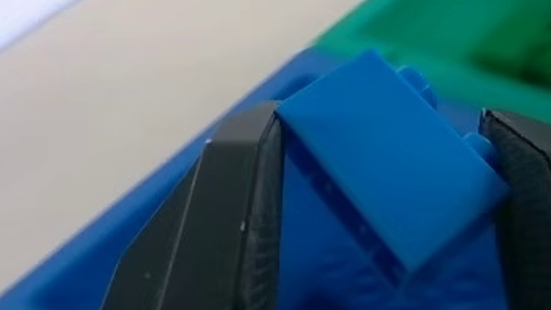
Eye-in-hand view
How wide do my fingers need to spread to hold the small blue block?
2.0 cm
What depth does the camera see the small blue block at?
It's 9.0 cm away.
